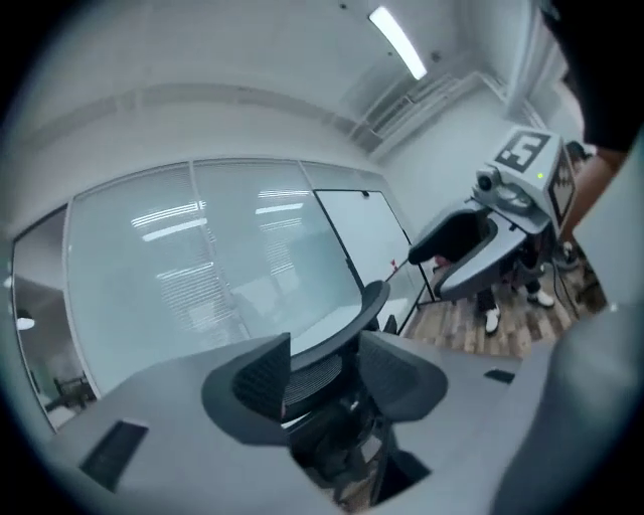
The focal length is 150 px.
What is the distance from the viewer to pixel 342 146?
7.521 feet

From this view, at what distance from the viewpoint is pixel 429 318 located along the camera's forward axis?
1.594 m

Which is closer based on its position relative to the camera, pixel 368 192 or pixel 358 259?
pixel 358 259

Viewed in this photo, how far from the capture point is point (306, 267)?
1.205 metres

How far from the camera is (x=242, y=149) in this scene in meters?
1.174

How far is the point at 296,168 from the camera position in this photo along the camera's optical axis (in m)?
1.513

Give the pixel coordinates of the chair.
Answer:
(342, 332)

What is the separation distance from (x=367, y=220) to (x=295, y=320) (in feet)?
3.430

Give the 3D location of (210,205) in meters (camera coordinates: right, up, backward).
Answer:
(-0.799, 0.378, -0.916)

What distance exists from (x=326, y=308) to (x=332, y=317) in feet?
0.364

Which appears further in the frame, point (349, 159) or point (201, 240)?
point (349, 159)

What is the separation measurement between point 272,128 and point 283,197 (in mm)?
1111

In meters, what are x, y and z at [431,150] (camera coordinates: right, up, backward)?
(1.968, 1.951, -2.045)

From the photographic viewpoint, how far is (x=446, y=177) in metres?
2.030

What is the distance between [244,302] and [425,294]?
2.200m

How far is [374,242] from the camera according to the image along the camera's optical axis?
1288 mm

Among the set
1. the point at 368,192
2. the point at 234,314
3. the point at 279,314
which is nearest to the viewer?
the point at 234,314

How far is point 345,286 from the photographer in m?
1.361
